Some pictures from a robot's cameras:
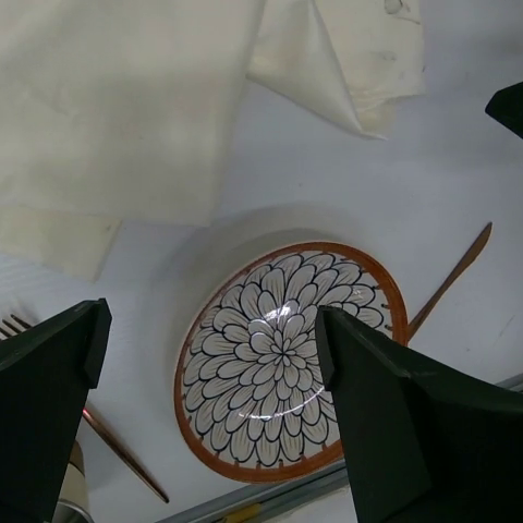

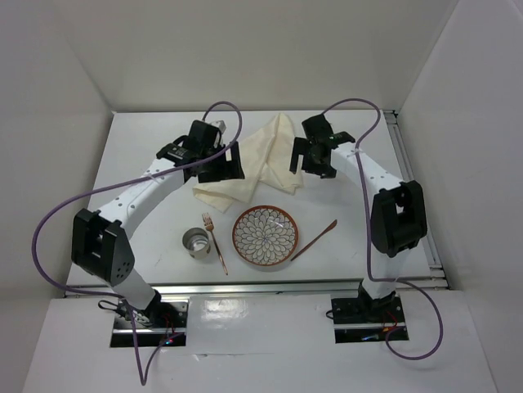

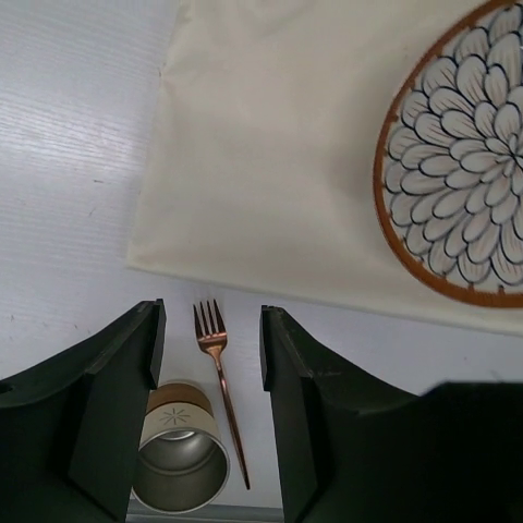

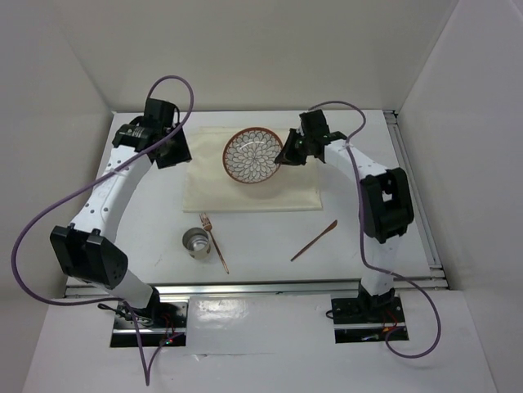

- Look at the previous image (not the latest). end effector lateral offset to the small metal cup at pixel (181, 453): left by 1.4 inches
